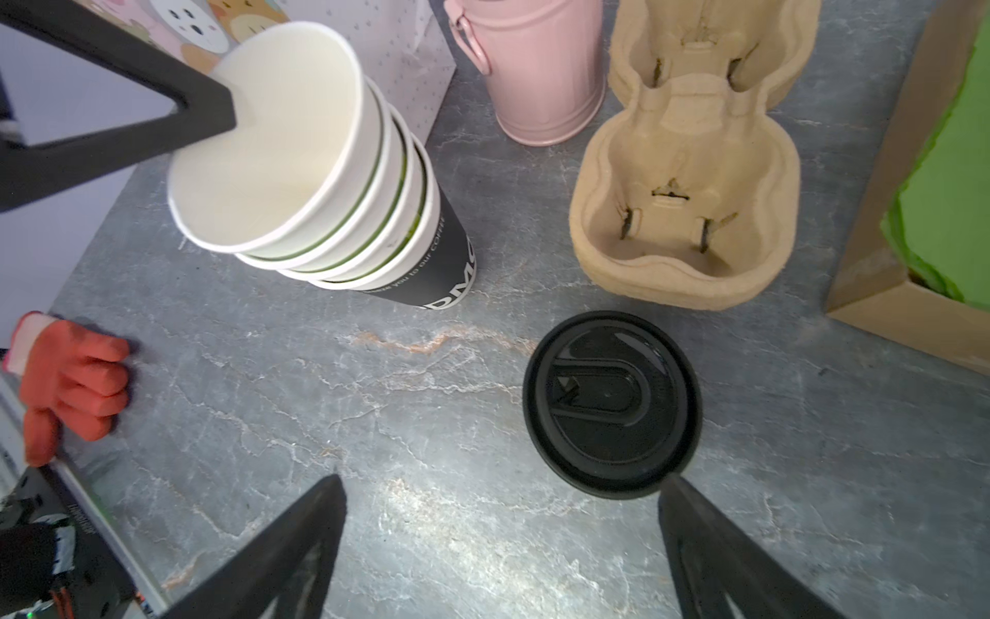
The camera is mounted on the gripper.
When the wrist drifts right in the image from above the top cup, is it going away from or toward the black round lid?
Toward
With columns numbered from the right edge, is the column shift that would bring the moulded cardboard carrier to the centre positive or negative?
Positive
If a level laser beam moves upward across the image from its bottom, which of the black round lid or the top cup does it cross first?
The black round lid
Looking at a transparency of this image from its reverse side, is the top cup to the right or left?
Right
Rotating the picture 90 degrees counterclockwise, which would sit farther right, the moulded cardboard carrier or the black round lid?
The black round lid
